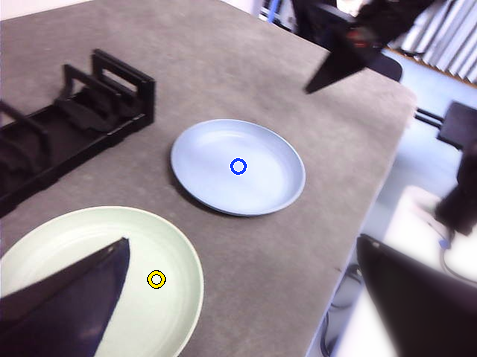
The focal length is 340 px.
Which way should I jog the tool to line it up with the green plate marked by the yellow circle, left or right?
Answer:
Left
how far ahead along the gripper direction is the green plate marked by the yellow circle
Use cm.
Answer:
19.3 cm
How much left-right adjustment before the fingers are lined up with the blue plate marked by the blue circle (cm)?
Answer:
Left by 0.8 cm
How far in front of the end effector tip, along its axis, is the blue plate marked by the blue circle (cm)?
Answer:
38.2 cm
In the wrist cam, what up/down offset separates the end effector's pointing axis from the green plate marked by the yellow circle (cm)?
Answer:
Down by 16.0 cm
